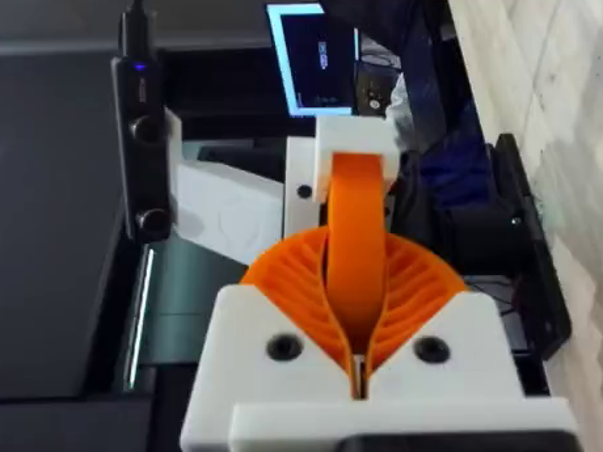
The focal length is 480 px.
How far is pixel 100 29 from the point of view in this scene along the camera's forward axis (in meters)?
3.536

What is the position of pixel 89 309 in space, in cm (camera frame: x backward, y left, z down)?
(-275.3, 115.6, 46.1)

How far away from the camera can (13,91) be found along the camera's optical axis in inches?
135.63

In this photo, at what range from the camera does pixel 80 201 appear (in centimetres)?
305.3

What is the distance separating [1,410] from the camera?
8.165 feet

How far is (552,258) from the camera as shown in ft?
1.177

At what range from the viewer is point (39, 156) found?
10.483ft

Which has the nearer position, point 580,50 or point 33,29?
point 580,50

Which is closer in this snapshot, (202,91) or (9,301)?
(9,301)

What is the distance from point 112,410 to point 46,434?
12.49 inches

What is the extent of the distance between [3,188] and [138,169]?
3.295 meters

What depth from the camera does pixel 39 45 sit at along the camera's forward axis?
362.1 cm

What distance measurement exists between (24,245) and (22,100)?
3.611 feet

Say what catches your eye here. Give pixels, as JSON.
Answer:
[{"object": "wedge", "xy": [355, 235]}]

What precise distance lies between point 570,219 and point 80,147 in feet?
10.963

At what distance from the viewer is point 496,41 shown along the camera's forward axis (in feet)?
1.546

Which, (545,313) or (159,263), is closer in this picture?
(545,313)

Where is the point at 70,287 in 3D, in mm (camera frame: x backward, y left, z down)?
(-2818, 1290, 346)
